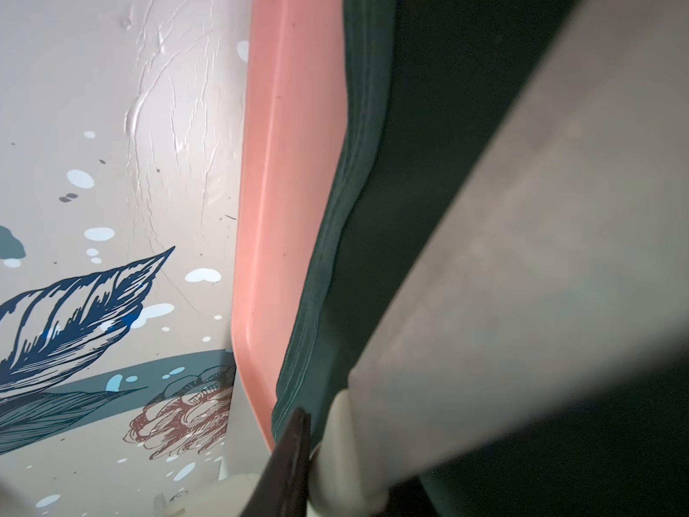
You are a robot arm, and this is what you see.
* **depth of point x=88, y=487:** 39 cm
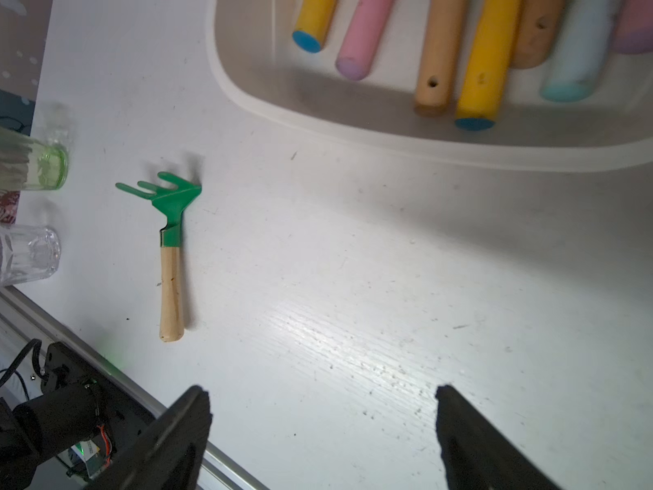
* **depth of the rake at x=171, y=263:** 28 cm
